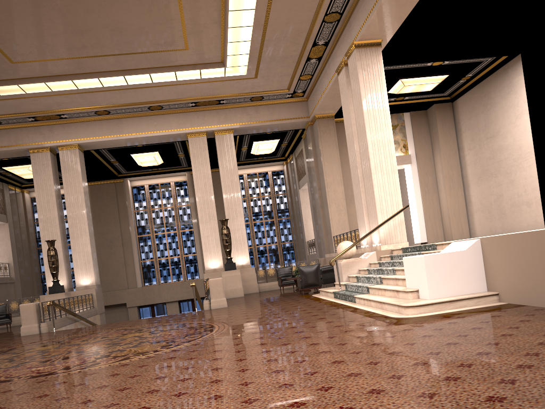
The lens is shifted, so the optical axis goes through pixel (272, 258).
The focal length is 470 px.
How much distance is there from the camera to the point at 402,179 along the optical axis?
2422 centimetres

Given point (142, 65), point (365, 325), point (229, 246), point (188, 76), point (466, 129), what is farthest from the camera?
point (466, 129)

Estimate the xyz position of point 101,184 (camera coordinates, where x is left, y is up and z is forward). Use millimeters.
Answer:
(8735, 3778, 24011)

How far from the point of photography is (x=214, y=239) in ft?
58.8

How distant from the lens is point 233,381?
4155 millimetres

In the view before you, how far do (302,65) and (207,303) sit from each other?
328 inches

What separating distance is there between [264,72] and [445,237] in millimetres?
9534

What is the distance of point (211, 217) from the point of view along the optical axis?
58.8ft

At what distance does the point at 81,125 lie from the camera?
17310 mm

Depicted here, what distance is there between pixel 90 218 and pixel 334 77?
1032cm

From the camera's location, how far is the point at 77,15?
36.4ft

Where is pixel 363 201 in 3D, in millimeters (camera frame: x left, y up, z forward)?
(-2538, 1578, 13037)

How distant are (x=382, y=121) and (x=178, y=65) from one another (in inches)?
264

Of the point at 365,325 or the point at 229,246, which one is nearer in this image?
the point at 365,325

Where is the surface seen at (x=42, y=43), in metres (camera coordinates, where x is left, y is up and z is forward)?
(5.97, 5.57, 12.15)

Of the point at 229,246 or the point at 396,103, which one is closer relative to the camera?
the point at 229,246

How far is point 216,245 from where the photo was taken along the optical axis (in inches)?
705

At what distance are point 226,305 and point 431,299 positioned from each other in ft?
22.0

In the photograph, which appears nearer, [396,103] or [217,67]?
[217,67]

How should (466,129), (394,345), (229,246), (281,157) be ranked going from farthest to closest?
(281,157)
(466,129)
(229,246)
(394,345)

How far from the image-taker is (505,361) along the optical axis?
11.9 ft

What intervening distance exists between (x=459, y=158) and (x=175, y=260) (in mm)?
14664

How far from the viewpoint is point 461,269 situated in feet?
23.2
